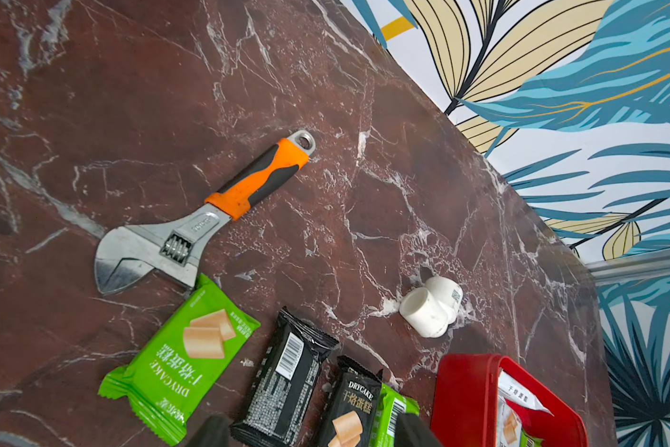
Nudge the white pipe fitting at (431, 306) a little leftward in the picture: are the green packet at (177, 358) and the white pipe fitting at (431, 306) then further apart or closer together?
1: further apart 2: closer together
2
Which of the two gets the smaller horizontal pixel coordinate, the white pipe fitting at (431, 306) or the orange-handled wrench at (200, 224)?
1: the white pipe fitting 2: the orange-handled wrench
2
Suppose the picture is drawn on a screen starting at its top row. Which shows up first, the orange-handled wrench at (200, 224) or the white pipe fitting at (431, 306)?
1: the orange-handled wrench 2: the white pipe fitting
1
In a left-right flipped copy of this image, is the gripper to the right or left of the green packet at (177, 358)?
1: right 2: left
2
If objects were handed over in order from the top of the image to the bottom, which of the green packet at (177, 358) or the orange-handled wrench at (200, 224) would be handed over last?
1: the orange-handled wrench 2: the green packet
2
